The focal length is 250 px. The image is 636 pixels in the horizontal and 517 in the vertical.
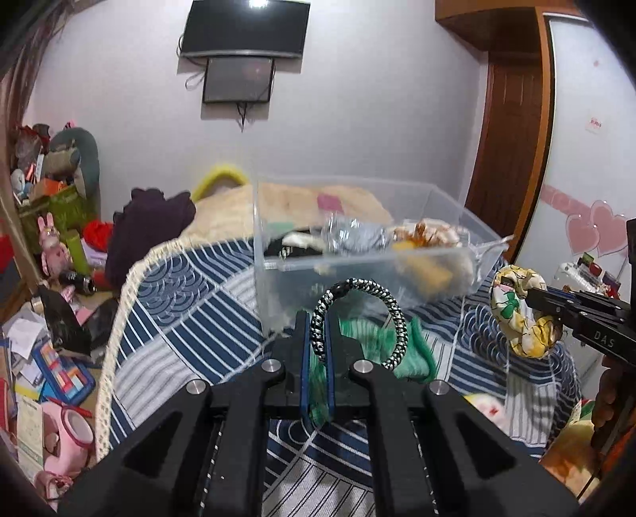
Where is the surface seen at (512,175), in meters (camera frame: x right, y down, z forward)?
(1.590, -0.676, 1.444)

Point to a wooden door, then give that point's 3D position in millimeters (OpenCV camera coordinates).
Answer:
(504, 150), at (1577, -908, 1482)

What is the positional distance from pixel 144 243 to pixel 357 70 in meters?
1.57

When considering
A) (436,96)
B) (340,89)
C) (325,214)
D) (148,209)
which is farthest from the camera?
(436,96)

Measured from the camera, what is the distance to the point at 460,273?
20.9cm

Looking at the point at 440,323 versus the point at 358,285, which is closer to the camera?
the point at 358,285

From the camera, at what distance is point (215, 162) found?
1328mm

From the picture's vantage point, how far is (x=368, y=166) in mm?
1664

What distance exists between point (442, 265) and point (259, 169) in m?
1.46

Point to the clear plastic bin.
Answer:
[357,258]

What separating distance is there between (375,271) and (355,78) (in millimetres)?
1640

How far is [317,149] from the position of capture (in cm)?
149.1

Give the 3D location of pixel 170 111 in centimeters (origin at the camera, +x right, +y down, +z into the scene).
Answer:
(-87.2, -86.3, 105.7)

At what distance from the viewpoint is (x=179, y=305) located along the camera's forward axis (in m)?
0.20

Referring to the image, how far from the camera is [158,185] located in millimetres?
1258

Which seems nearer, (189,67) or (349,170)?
(189,67)

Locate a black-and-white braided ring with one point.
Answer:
(394,313)

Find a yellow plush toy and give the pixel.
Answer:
(487, 405)

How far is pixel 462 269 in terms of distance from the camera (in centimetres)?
20.6

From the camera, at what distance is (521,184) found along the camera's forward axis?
137.4 centimetres

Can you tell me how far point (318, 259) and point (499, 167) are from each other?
2.24 metres
